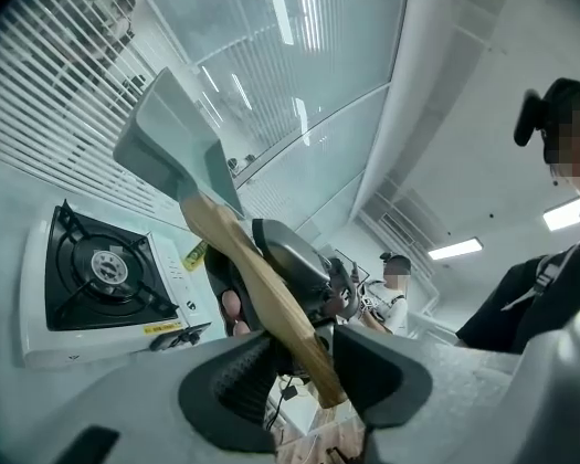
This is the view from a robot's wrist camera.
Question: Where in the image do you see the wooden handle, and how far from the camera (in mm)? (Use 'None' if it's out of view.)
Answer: (253, 282), 85 mm

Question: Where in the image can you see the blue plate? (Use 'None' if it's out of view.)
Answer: None

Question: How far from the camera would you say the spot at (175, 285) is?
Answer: approx. 313 mm

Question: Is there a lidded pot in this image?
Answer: nope

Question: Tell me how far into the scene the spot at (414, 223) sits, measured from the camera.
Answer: approx. 2715 mm

